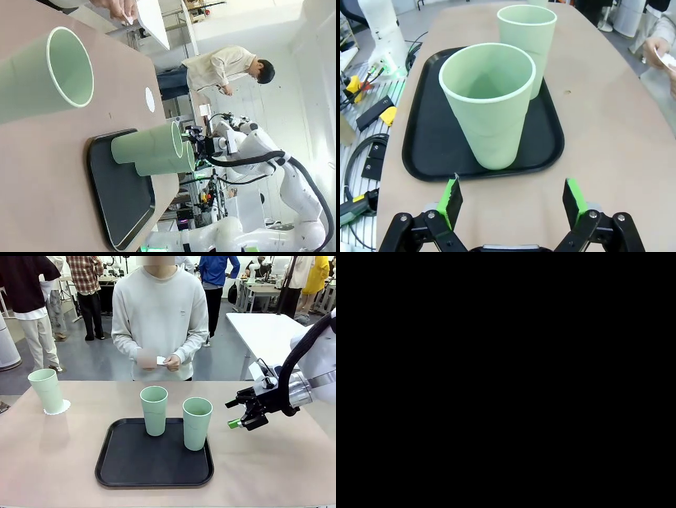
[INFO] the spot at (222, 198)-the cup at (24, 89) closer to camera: the cup at (24, 89)
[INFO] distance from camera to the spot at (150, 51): 423 centimetres
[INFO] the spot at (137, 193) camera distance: 80 centimetres
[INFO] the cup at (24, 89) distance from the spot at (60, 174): 26 centimetres
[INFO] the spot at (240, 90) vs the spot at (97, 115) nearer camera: the spot at (97, 115)
